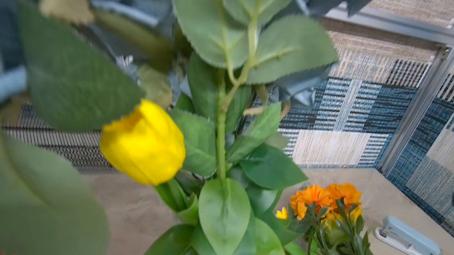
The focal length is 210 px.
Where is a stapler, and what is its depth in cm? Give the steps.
Location: (395, 233)
Edge pixels: (401, 250), (414, 230)
Apparent span = √((414 - 401)² + (250 - 230)²) = 24 px
Physical span ≈ 5.0 cm
Depth = focal length × physical span / apparent span = 210 × 5.0 / 24 = 43.8 cm
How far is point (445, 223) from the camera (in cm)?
58.5
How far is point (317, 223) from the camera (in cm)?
37.5
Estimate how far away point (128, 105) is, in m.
0.07
